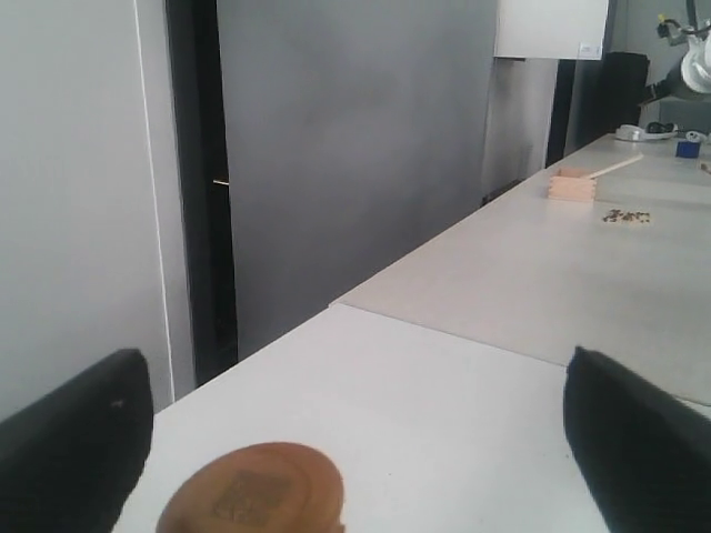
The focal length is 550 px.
1. What depth does the camera see pixel (688, 362) at?
1) 631mm
2) 337mm
1) 631mm
2. Depth of pixel (89, 399) from the viewer?
1) 94mm
2) 159mm
3) 55mm
1) 94mm
3. Please identify which of pixel (546, 335) and pixel (242, 322) is nearest the camera.
1) pixel (546, 335)
2) pixel (242, 322)
1) pixel (546, 335)
4. Guess how far pixel (414, 137) is from the lens.
1) 1511mm
2) 384mm
3) 957mm
4) 606mm
1) 1511mm
5. Pixel (581, 496) — depth?
1) 141mm
2) 246mm
3) 80mm
4) 432mm
4) 432mm
